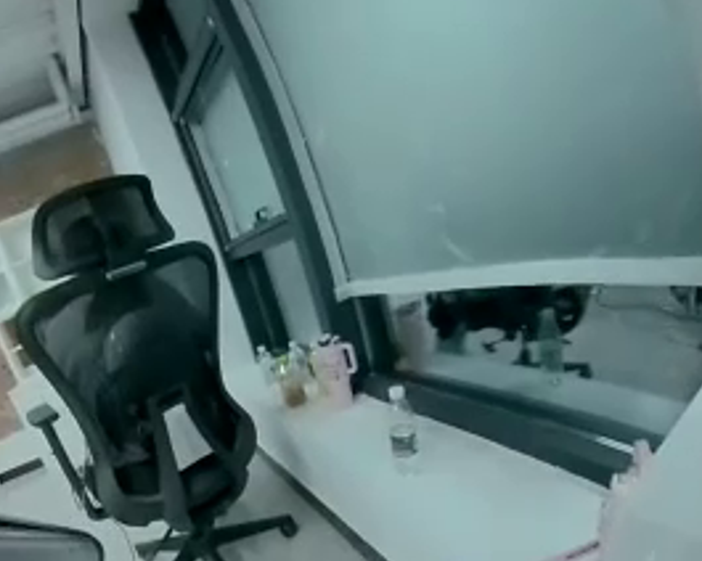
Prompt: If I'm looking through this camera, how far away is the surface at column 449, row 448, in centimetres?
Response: ~100.9 centimetres.

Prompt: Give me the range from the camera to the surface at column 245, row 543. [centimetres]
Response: ~120.3 centimetres.

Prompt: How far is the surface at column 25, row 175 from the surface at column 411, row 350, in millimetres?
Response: ~2977 millimetres.

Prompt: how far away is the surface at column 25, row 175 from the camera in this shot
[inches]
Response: ~95.7 inches.

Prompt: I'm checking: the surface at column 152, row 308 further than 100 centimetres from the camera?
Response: No.

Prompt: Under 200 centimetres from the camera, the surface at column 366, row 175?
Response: Yes.

